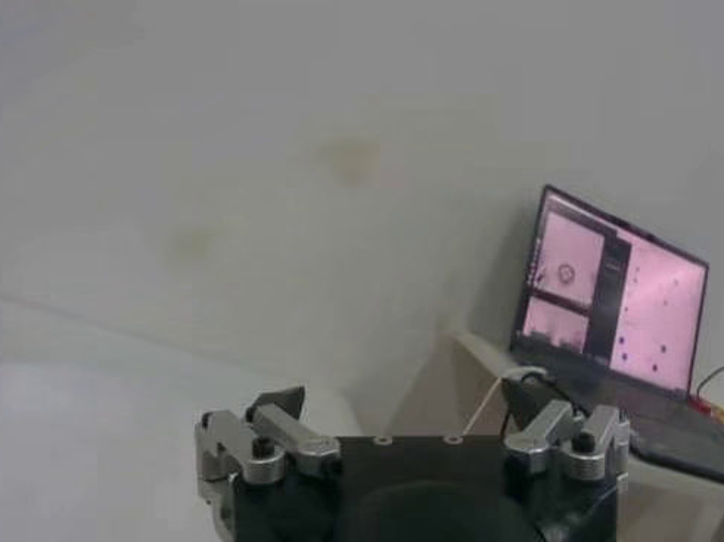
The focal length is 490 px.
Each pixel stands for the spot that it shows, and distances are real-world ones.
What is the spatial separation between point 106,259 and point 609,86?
75.6 cm

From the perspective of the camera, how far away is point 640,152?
76.0 centimetres

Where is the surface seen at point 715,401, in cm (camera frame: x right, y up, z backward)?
(67.8, -24.9, -88.6)

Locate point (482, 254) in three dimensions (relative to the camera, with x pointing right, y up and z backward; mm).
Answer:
(186, 26, -740)

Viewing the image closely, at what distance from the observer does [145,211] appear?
2.052 feet

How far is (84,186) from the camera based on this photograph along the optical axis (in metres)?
0.61

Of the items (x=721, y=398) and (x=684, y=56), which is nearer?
(x=684, y=56)

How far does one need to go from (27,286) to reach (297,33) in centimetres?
45.8

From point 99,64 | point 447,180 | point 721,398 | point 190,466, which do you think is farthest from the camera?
point 721,398

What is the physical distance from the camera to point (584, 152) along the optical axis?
0.74m

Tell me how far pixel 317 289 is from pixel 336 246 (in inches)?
2.63

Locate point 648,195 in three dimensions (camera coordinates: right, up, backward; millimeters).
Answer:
(473, 126, -780)

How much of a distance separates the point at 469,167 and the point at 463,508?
632 millimetres

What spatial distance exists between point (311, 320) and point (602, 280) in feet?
1.44

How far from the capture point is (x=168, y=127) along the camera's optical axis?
24.28 inches

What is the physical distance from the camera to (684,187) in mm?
792

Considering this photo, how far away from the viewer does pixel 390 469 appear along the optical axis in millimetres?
148

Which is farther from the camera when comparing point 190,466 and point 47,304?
point 47,304

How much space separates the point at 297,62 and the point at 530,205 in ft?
1.30

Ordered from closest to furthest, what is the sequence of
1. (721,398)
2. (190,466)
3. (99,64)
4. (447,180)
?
1. (190,466)
2. (99,64)
3. (447,180)
4. (721,398)

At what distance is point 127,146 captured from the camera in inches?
24.05

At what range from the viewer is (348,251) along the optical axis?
694 mm
